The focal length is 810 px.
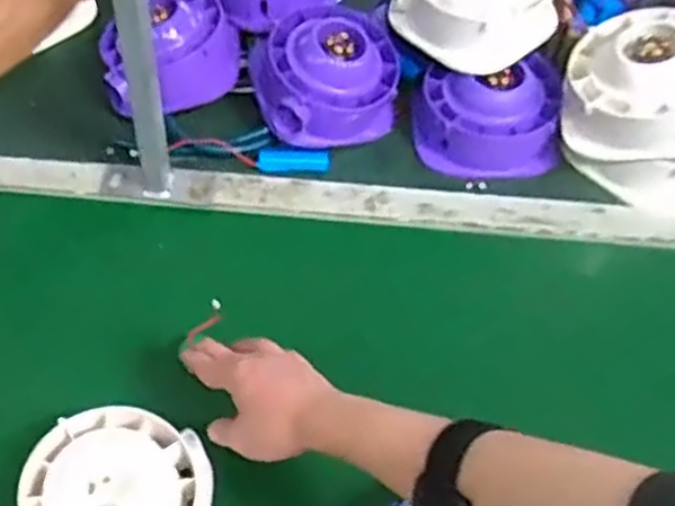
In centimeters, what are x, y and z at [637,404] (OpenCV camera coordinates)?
(31.3, 16.2, 91.0)

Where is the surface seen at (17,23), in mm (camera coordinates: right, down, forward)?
(-260, -187, 648)

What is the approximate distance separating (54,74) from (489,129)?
46.4cm

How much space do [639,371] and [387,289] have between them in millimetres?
285

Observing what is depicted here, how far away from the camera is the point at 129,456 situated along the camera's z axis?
1.887ft

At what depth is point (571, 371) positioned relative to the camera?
88.9cm

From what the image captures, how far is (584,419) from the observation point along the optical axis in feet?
3.007

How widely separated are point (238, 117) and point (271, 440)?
1.388 feet

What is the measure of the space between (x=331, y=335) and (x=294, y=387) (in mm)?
300

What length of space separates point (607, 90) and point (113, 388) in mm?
519

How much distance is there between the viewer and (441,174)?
0.789 metres

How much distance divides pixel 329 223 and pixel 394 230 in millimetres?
60

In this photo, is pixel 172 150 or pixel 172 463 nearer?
pixel 172 463

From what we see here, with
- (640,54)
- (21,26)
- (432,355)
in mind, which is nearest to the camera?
(21,26)

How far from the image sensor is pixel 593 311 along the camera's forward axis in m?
0.840

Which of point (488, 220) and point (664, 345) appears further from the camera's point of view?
point (664, 345)

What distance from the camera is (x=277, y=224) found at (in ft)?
2.500

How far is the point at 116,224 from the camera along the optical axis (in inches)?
29.82

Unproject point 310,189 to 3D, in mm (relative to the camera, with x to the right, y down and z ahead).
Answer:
(-27, -59, 778)

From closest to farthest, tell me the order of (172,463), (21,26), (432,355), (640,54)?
(172,463) < (21,26) < (640,54) < (432,355)

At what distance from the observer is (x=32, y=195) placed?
29.90 inches

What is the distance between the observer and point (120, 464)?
0.571 metres

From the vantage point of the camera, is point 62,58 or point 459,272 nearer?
point 459,272
